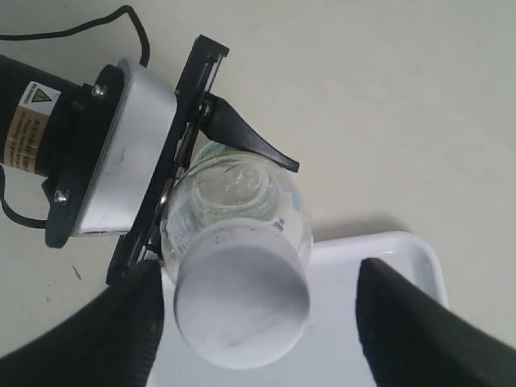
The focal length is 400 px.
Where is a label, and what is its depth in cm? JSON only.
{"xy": [36, 104], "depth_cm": 20.0}
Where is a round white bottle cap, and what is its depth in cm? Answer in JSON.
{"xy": [243, 297], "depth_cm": 11.0}
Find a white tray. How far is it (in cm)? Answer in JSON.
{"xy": [326, 358], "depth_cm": 32.5}
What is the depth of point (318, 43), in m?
0.358
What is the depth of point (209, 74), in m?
0.229
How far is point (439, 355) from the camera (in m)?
0.073
